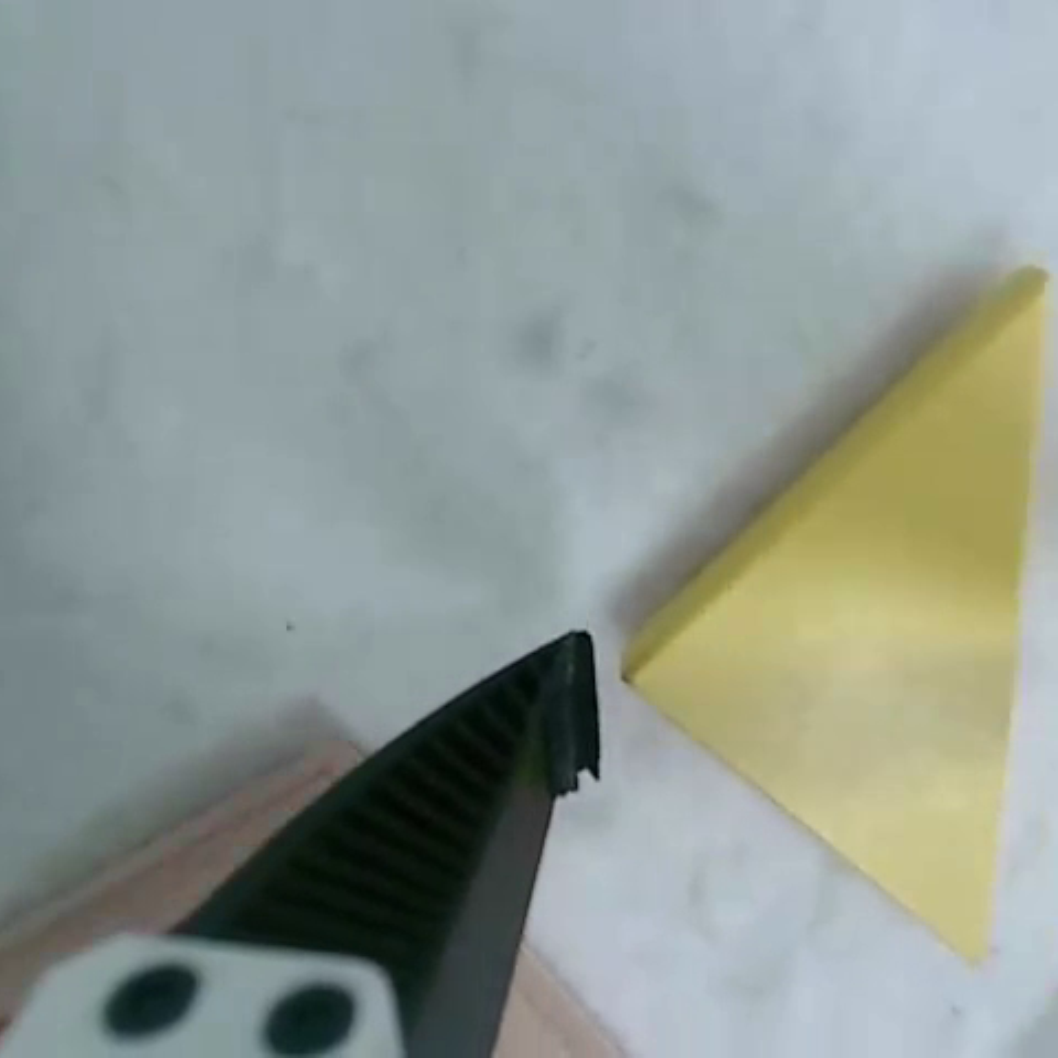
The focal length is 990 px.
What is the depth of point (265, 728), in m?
0.145
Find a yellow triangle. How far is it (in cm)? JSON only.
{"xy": [838, 655], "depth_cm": 13.8}
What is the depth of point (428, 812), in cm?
9.6
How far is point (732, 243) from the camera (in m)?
0.121
